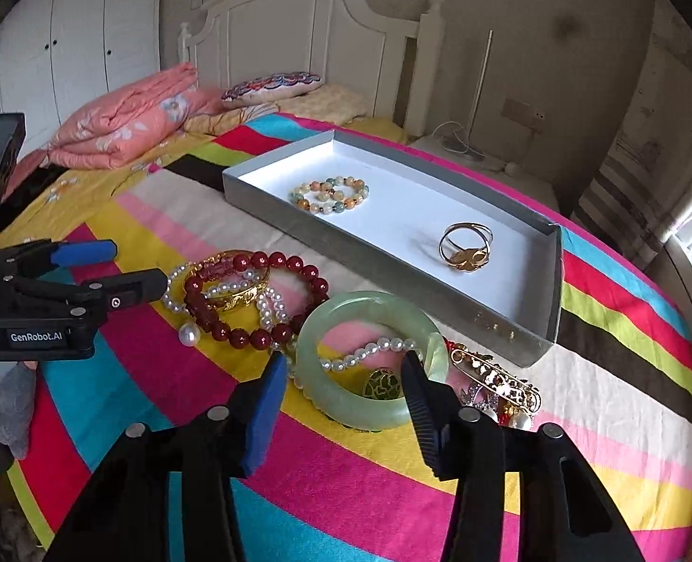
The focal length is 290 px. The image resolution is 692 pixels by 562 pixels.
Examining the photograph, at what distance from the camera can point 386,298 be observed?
16.0 centimetres

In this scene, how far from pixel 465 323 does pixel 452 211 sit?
14.8 centimetres

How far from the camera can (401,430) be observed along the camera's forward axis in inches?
5.14

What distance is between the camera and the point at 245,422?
7.1 cm

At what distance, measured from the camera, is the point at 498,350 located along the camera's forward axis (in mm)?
162

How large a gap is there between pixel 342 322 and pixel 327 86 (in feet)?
3.508

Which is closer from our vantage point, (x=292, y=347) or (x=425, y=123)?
(x=292, y=347)

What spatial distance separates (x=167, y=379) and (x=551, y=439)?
178 mm

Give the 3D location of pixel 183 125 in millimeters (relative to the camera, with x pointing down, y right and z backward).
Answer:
(-613, -631, -880)

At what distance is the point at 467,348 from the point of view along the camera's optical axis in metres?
0.160

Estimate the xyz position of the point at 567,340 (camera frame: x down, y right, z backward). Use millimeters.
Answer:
(46, 176, -176)

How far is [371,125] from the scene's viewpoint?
894 millimetres

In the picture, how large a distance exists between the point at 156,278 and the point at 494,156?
1060 millimetres

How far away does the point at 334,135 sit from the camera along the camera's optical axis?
334 mm

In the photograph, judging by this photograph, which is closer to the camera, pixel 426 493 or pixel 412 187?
pixel 426 493

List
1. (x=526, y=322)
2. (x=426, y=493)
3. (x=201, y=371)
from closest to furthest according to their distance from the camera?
(x=426, y=493) → (x=201, y=371) → (x=526, y=322)

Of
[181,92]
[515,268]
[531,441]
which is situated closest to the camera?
[531,441]

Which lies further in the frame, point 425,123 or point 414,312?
point 425,123

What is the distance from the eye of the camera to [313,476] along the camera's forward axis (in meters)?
0.112

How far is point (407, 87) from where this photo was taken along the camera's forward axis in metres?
0.863

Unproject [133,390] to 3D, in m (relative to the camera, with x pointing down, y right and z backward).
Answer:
(0.063, -0.124, -0.125)

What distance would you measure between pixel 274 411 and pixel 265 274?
4.13 inches

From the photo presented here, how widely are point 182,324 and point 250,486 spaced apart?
0.107 meters
